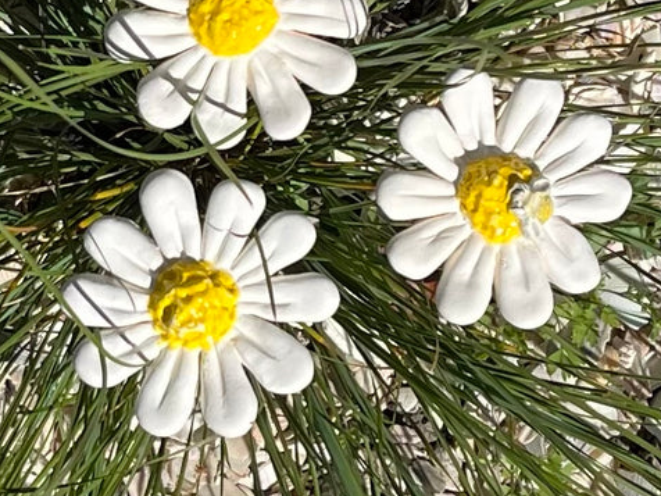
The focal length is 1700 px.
Q1. Could a parallel gripper set to 6cm close around the yellow flower center @ (x=503, y=196)? Reply YES or NO.
A1. YES

Q2. How wide do my fingers need to spread to hold the white petal @ (x=168, y=392) in centimeters?
A2. The real-world width of the white petal @ (x=168, y=392) is close to 1.5cm.

Q3. What's your best estimate of how long the white petal @ (x=168, y=392) is in centimeters?
A3. In the real world, the longest dimension of the white petal @ (x=168, y=392) is about 2.5cm.

Q4. The ceramic daisy @ (x=197, y=303): how wide in centimeters?
A4. Measured across, the ceramic daisy @ (x=197, y=303) comes to 7.0cm.

